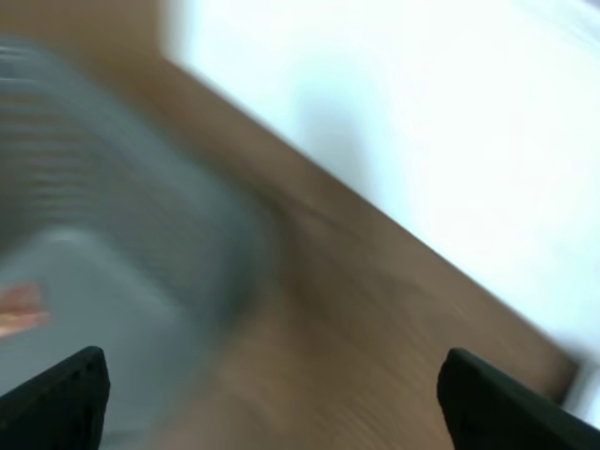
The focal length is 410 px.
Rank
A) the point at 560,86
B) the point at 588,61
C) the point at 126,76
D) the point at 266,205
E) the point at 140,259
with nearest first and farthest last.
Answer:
the point at 588,61 → the point at 560,86 → the point at 140,259 → the point at 266,205 → the point at 126,76

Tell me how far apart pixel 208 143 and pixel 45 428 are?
604 millimetres

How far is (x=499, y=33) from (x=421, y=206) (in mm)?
261

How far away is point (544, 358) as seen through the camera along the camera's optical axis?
2.031 ft

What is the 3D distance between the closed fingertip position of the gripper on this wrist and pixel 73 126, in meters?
0.337

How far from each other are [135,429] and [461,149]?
1.641ft

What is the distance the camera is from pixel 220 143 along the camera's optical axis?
646mm

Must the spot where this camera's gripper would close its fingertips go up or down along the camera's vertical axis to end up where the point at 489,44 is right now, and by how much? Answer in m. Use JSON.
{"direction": "up", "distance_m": 0.212}

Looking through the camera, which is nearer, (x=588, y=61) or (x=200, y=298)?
(x=588, y=61)

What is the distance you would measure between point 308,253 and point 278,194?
105 millimetres

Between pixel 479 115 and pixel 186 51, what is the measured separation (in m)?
0.464

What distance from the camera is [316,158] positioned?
26.05 inches

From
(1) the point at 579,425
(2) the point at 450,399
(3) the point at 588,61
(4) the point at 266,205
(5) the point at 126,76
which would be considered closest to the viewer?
(1) the point at 579,425

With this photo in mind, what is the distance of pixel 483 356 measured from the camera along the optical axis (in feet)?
1.947

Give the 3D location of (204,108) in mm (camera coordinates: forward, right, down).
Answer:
(670, -161, -195)

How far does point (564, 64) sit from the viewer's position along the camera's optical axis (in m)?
0.387

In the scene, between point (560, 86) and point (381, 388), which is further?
point (381, 388)

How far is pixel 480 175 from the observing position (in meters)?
0.517

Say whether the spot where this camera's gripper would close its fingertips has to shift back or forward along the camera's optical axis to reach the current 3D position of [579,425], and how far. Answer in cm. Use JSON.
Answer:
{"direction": "back", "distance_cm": 3.1}

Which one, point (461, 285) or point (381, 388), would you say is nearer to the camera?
point (381, 388)

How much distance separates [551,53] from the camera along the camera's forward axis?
386 mm

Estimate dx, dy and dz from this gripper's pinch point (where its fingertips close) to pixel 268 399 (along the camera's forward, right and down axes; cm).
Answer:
(39.5, -3.2, 17.8)

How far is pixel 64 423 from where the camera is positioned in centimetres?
7.6

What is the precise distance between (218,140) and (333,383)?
0.400 meters

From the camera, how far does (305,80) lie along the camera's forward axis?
0.564 meters

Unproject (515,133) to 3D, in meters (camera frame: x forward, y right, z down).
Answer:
(0.456, 0.234, -0.100)

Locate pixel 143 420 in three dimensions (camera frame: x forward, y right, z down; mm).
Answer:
(443, -177, 220)
